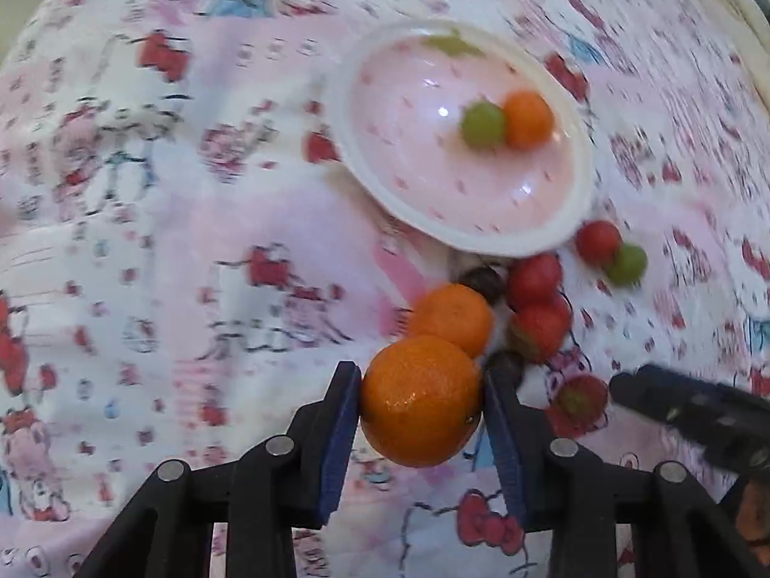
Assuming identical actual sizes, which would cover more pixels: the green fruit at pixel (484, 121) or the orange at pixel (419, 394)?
The orange.
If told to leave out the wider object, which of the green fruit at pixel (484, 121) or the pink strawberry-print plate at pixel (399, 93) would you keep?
The green fruit.
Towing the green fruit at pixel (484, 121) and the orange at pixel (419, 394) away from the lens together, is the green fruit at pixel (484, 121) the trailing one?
No.
